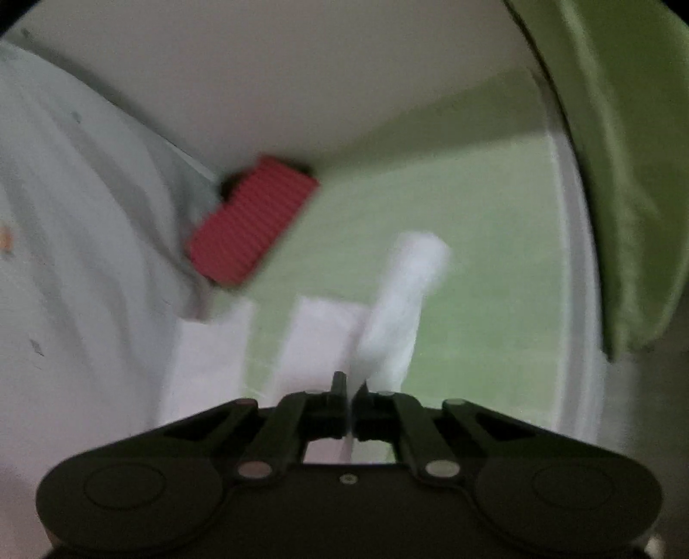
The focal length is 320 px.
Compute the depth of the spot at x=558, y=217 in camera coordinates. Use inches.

approx. 8.7 inches

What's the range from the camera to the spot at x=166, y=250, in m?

approx. 0.608 meters

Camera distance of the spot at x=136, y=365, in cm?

approx. 53.1 centimeters

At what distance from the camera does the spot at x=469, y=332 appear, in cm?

approx. 23.7 centimeters

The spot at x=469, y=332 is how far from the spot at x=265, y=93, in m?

approx. 0.465 meters

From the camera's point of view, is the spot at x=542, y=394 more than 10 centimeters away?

yep

